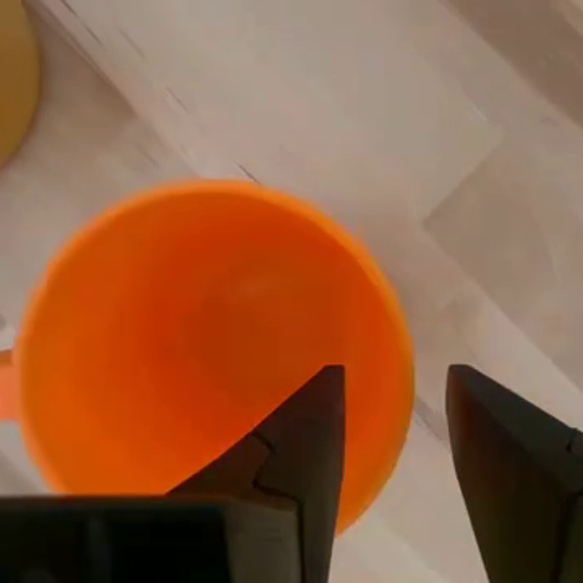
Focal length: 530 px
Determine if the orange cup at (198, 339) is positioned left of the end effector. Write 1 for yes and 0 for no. 1
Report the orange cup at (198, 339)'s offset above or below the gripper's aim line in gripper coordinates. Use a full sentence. In the tool frame, the vertical correction needed to align with the orange cup at (198, 339) is 2.3 centimetres down.
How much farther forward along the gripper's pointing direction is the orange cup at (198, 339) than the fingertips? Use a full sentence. To be level with the orange cup at (198, 339), the gripper must still advance 7.0 centimetres.
